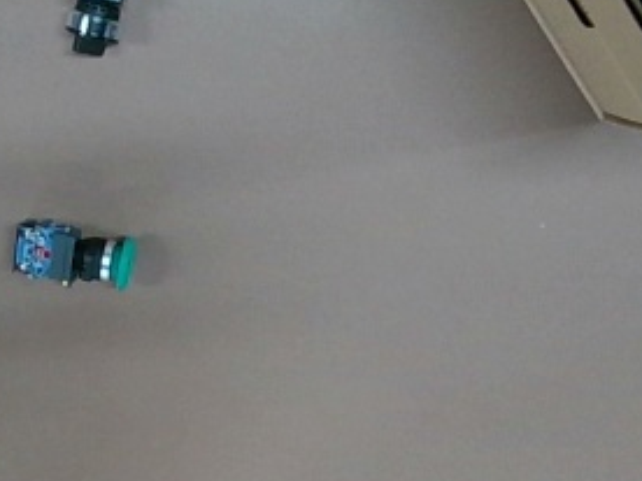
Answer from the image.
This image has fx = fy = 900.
In the real scene, the spot at pixel [196, 268] and the spot at pixel [117, 84] are separated by 13.7 cm, point to point.
Relative to the camera, the spot at pixel [222, 240] sits at a depth of 63.2 cm.
Of the spot at pixel [543, 370] and the spot at pixel [47, 31], the one nearer the lens is the spot at pixel [47, 31].
distance from the spot at pixel [315, 449] to the spot at pixel [201, 461] is roughly 8.7 cm
The spot at pixel [196, 268] has a depth from the camera of 63.5 cm.
